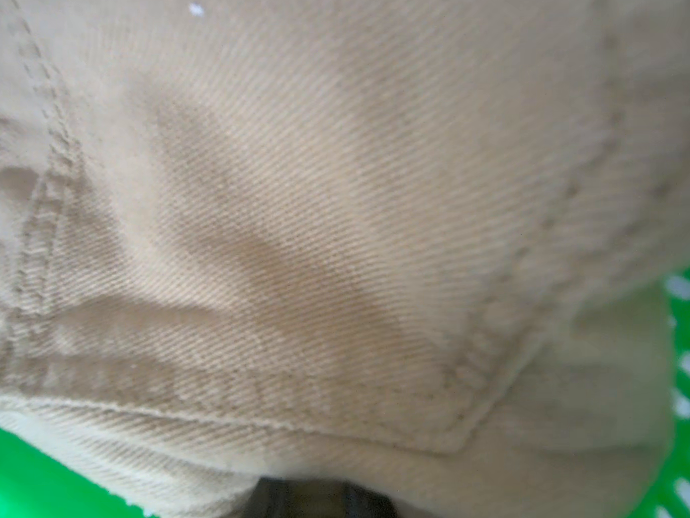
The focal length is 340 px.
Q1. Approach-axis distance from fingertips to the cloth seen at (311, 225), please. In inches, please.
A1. Around 0.5 inches

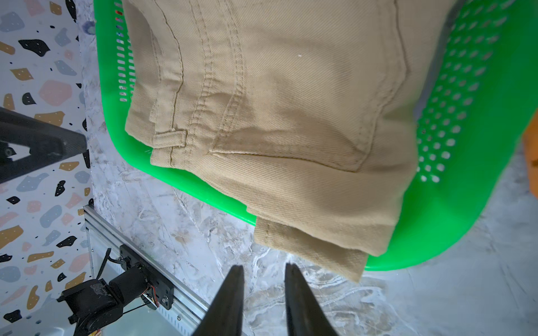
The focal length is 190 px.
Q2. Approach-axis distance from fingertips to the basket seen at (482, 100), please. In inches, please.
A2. Around 1.5 inches

